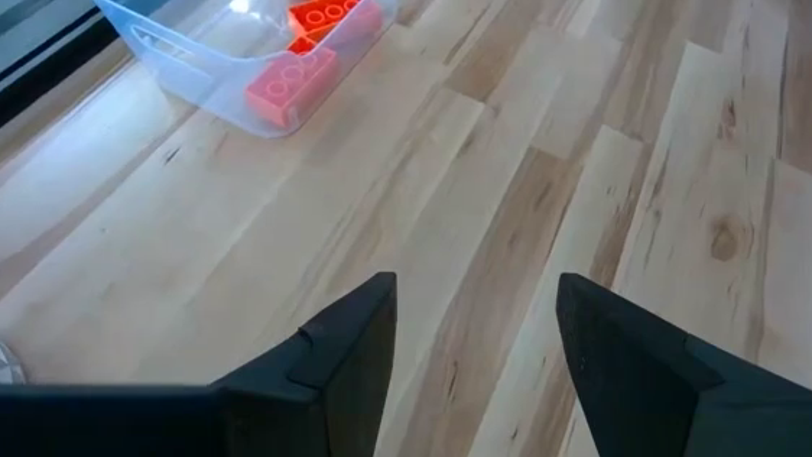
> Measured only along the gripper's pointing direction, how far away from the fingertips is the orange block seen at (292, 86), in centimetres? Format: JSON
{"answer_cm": 20.3}
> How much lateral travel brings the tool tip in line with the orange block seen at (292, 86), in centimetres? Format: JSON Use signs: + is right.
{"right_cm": -10.4}
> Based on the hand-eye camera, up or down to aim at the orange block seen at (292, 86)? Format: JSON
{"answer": "up"}
